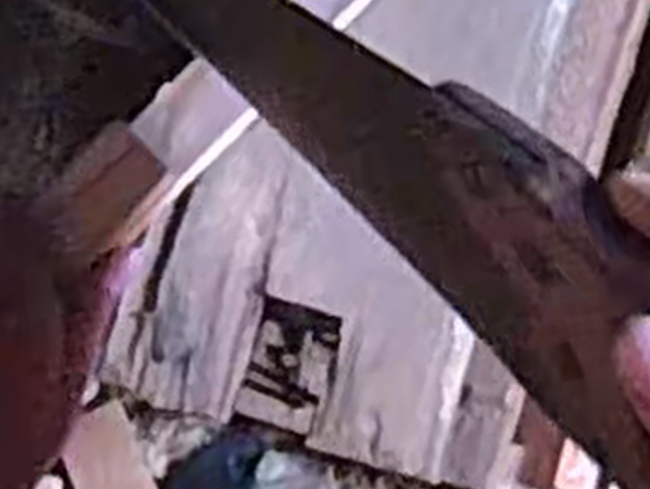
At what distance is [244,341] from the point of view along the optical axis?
0.571m

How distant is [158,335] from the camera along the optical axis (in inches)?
22.35

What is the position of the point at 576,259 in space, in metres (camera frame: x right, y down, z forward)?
(0.064, 0.004, 0.367)

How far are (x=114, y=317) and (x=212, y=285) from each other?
0.126 ft

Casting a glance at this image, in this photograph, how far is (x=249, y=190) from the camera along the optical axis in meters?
0.577

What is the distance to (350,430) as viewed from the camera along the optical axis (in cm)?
55.4

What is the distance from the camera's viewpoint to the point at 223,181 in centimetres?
58.0

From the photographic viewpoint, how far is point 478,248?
16.30 inches

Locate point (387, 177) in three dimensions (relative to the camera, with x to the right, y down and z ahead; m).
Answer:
(0.019, -0.021, 0.454)

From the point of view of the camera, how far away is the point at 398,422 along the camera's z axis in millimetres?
555

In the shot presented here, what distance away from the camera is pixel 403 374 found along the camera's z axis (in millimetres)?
557

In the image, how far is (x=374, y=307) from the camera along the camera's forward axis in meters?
0.559

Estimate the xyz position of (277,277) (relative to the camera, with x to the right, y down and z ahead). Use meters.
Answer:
(-0.018, 0.013, 0.570)

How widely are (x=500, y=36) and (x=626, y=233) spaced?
239mm

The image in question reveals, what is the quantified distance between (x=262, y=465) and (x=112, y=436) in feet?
0.237
